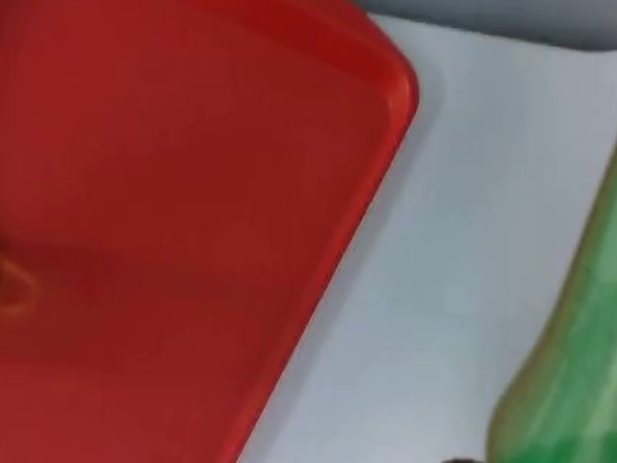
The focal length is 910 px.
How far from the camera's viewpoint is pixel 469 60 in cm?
46.9

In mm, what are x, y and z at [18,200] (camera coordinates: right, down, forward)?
(-147, -16, 473)

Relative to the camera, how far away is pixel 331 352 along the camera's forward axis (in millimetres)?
429

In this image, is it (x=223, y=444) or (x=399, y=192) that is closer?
(x=223, y=444)

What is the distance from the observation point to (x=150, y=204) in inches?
18.23

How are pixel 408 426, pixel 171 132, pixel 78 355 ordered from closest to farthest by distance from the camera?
1. pixel 408 426
2. pixel 78 355
3. pixel 171 132

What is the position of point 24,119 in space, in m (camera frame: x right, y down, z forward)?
(-0.148, -0.058, 0.488)

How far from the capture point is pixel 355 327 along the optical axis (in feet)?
1.415

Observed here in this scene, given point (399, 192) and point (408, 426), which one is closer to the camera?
point (408, 426)

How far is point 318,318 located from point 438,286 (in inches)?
2.33

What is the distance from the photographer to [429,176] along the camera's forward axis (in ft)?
1.482

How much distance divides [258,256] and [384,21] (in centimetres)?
14.4

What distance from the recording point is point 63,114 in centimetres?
48.6

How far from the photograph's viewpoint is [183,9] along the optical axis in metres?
0.497

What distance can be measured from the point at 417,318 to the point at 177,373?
117 millimetres

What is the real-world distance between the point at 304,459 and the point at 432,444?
0.059 m

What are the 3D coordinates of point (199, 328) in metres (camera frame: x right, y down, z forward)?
(-0.052, 0.047, 0.438)

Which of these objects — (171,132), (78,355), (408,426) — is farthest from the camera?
(171,132)

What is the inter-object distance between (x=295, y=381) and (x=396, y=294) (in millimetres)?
63

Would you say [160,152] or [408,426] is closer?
[408,426]

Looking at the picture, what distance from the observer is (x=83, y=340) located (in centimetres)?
44.4

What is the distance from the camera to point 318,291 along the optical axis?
434mm

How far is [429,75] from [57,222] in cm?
20.2
